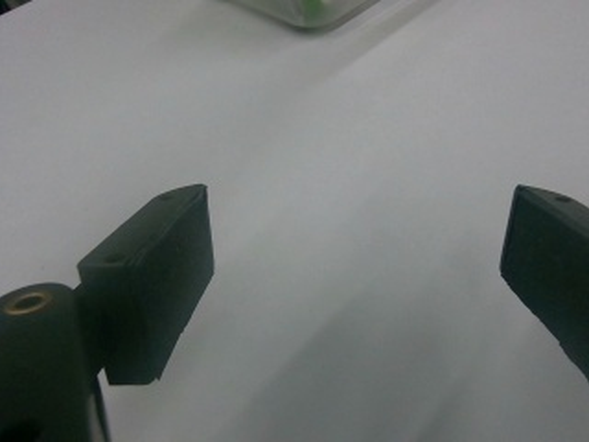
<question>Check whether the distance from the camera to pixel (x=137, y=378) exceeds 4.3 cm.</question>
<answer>yes</answer>
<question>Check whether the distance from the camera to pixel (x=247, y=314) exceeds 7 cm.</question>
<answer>yes</answer>
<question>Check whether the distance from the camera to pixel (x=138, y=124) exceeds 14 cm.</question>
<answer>yes</answer>
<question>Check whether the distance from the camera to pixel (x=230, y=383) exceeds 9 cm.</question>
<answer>yes</answer>
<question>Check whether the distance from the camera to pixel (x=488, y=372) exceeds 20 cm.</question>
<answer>no</answer>
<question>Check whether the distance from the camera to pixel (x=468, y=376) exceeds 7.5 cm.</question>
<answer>yes</answer>
